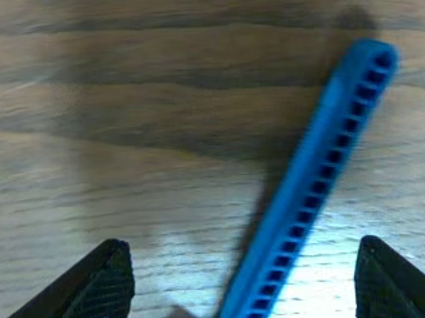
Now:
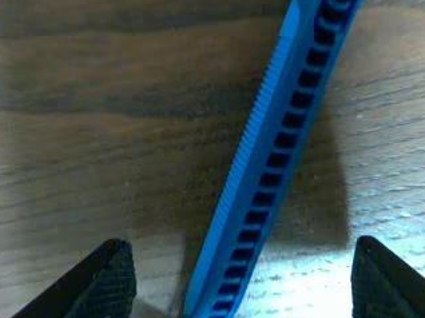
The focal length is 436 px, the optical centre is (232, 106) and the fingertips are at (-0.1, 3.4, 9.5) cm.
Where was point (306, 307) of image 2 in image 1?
out of view
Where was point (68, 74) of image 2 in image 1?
[147, 116]
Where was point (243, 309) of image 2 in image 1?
out of view
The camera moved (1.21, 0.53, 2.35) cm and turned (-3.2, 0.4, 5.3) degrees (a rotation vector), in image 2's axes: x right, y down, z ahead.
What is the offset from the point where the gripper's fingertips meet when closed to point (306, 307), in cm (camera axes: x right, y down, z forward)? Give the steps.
Match in image 1: out of view, so can't triangulate
Depth ≈ 10.5 cm
Right of the camera = (x − centre x) × depth / focal length = (306 − 232) × 10.5 / 436 = 1.8 cm
Down from the camera = (y − centre y) × depth / focal length = (307 − 106) × 10.5 / 436 = 4.8 cm
Offset = (right, down, depth) − fingertips = (1.8, 4.8, 10.5) − (-0.1, 3.4, 9.5) = (1.9, 1.4, 1.0) cm
Between the fingers? maybe
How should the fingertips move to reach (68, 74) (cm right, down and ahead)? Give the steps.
Match in image 1: (147, 116)
Lens distortion: small
Without the rotation = (147, 116) rotated by (3.2, -0.4, -5.3) degrees = (144, 100)
Disparity in x = 144 − 68 = 76 px
Pixels from centre = 144 − 232 = -88 px
Depth = (focal length × move right − pixels from centre × move ahead) / disparity = (436 × 1.21 − (-88) × 2.35) / 76 = (527.56 − (-206.8)) / 76 = 734.36 / 76 = 9.7 cm
Right of the camera = (x − centre x) × depth / focal length = (68 − 232) × 9.7 / 436 = -3.6 cm
Down from the camera = (y − centre y) × depth / focal length = (74 − 106) × 9.7 / 436 = -0.7 cm
Offset = (right, down, depth) − fingertips = (-3.6, -0.7, 9.7) − (-0.1, 3.4, 9.5) = (-3.5, -4.1, 0.2) cm
Between the fingers? no
